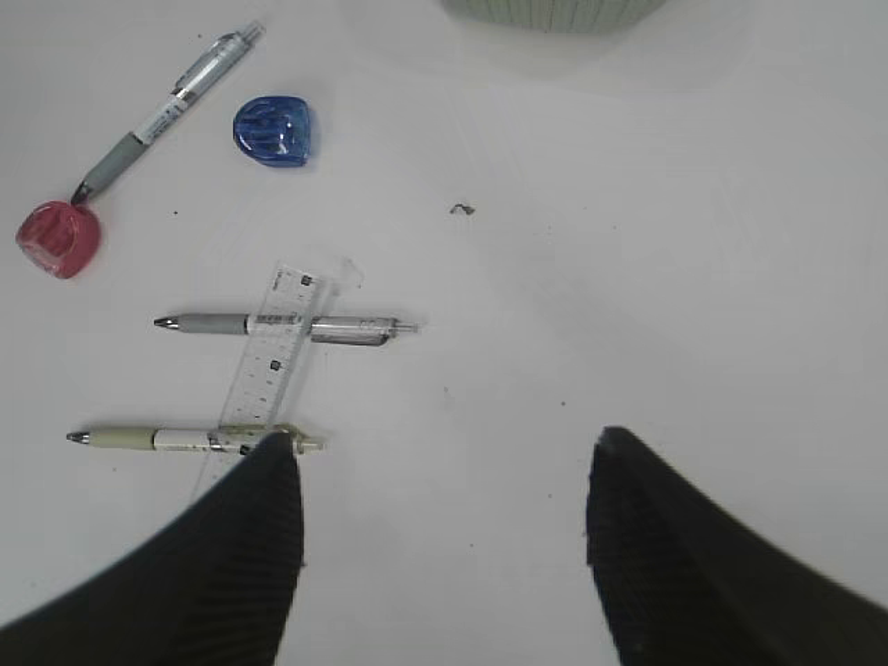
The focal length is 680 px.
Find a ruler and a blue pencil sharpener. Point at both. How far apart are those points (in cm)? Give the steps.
Ruler: at (275, 340), depth ≈ 37.9 cm
Blue pencil sharpener: at (272, 125), depth ≈ 37.6 cm
Offset across the image ≈ 11.8 cm
Depth offset = 37.9 − 37.6 = 0.3 cm
Straight-line distance = √(offset across the image² + depth offset²) = √(11.8² + 0.3²) = 11.8 cm
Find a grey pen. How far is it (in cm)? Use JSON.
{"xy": [229, 47], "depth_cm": 38.9}
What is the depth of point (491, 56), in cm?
38.0
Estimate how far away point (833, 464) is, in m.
0.355
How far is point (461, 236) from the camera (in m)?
0.380
